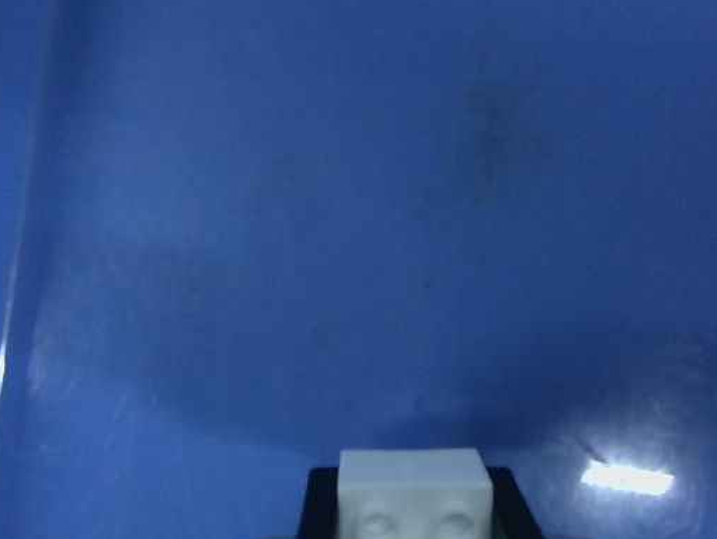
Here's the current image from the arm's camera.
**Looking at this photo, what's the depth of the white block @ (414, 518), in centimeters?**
Relative to the camera, the white block @ (414, 518) sits at a depth of 13.7 centimetres.

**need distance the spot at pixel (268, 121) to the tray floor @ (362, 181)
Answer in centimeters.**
Measured in 3D, the distance from the spot at pixel (268, 121) to the tray floor @ (362, 181) is 2.7 centimetres.

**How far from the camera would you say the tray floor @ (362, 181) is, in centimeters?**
Relative to the camera, the tray floor @ (362, 181) sits at a depth of 15.7 centimetres.

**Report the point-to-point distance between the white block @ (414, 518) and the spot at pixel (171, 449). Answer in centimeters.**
The segment joining the white block @ (414, 518) and the spot at pixel (171, 449) has a length of 6.9 centimetres.

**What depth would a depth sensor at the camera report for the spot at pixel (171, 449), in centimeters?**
The camera is separated from the spot at pixel (171, 449) by 17.1 centimetres.

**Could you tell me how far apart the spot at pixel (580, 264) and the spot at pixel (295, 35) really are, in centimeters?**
The Euclidean distance from the spot at pixel (580, 264) to the spot at pixel (295, 35) measures 8.7 centimetres.

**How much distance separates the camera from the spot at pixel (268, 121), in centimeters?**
The distance between the lens and the spot at pixel (268, 121) is 15.8 centimetres.

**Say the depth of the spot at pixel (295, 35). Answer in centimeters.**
Relative to the camera, the spot at pixel (295, 35) sits at a depth of 15.5 centimetres.

